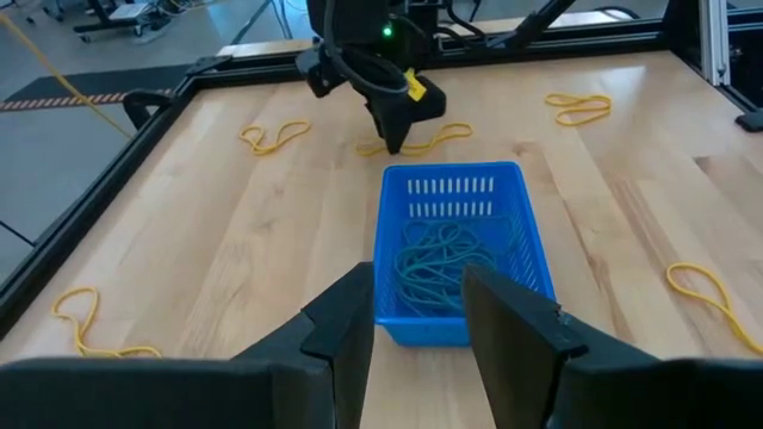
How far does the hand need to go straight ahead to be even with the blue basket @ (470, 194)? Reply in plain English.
The gripper's remaining advance to be level with the blue basket @ (470, 194) is 23.0cm.
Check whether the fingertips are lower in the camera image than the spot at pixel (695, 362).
No.
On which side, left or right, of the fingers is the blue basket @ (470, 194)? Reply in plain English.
The lateral correction needed for the blue basket @ (470, 194) is to the right.
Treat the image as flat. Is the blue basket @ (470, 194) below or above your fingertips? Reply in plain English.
In the image, the blue basket @ (470, 194) is above the fingertips.
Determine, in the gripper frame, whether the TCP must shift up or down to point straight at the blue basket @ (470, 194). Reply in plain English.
In the gripper frame, the vertical direction toward the blue basket @ (470, 194) is down.
